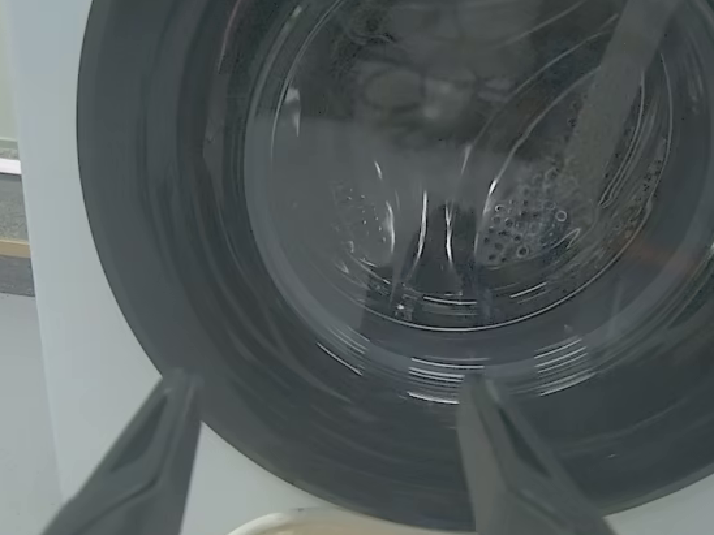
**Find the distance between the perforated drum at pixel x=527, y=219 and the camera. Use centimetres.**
45.4 centimetres

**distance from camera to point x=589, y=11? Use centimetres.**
38.3 centimetres

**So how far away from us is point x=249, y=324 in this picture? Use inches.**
17.4 inches

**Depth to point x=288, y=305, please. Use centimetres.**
46.6 centimetres

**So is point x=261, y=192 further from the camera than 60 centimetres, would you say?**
No

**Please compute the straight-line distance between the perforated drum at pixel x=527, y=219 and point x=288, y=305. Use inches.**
7.0 inches

